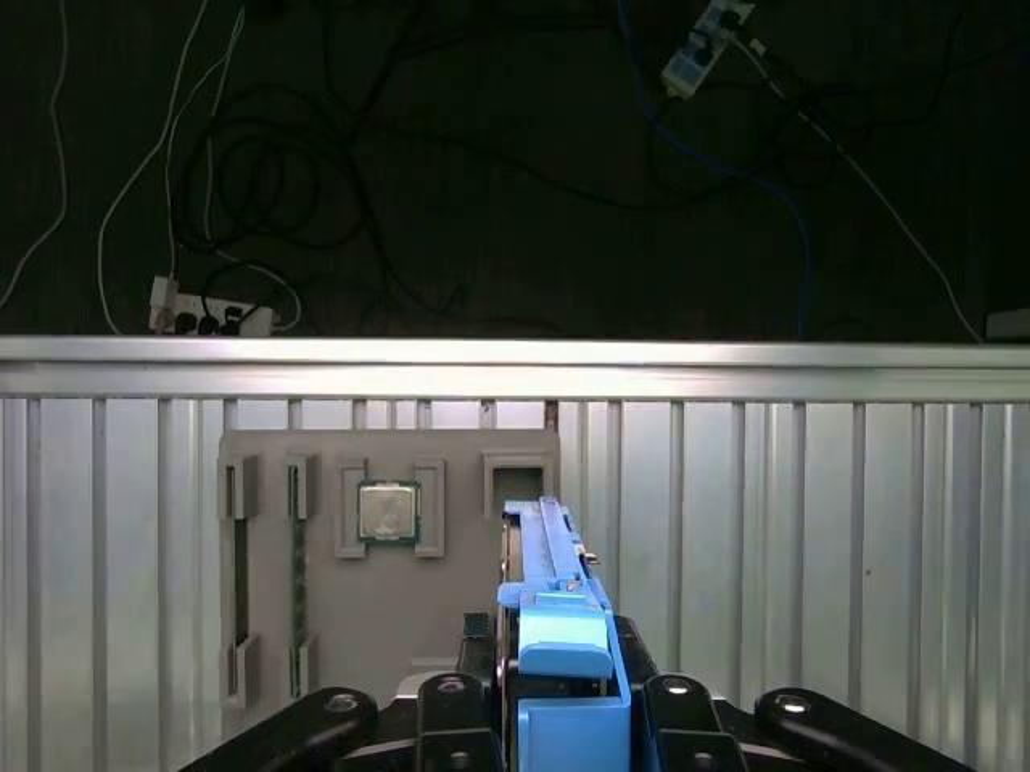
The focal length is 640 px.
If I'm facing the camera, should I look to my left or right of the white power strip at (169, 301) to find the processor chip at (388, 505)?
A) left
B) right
A) left
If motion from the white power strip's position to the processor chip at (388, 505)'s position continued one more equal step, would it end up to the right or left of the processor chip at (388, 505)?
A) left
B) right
B) right
